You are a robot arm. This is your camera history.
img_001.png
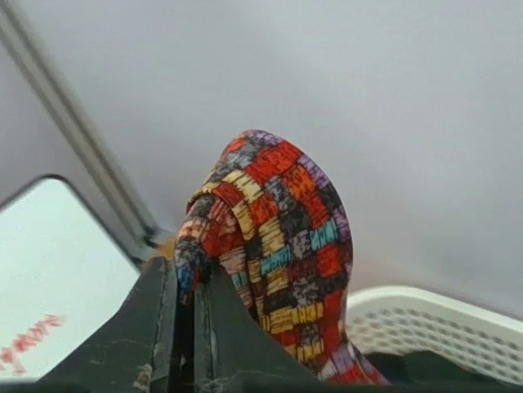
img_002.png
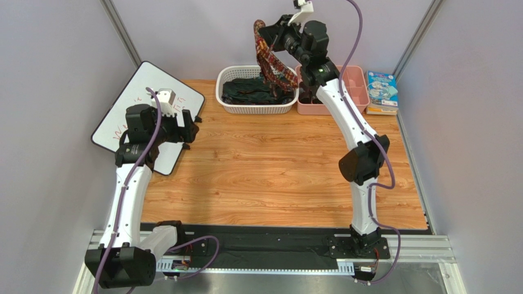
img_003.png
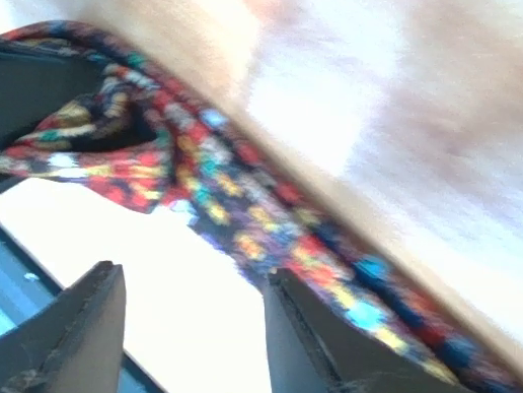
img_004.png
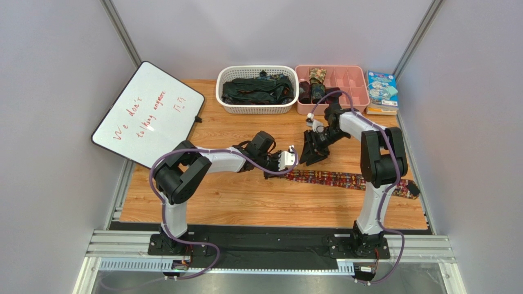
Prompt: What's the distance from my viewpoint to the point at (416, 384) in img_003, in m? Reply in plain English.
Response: Looks like 0.080 m.

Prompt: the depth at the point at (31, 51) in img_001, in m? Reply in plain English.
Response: The camera is 0.702 m from the point at (31, 51) in img_001.

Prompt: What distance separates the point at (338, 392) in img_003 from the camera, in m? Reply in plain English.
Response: 0.076 m.

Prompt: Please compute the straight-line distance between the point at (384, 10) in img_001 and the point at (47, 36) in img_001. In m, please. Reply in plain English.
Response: I'd say 0.410 m.

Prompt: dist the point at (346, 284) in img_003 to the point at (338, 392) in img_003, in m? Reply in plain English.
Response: Straight line: 0.097 m.

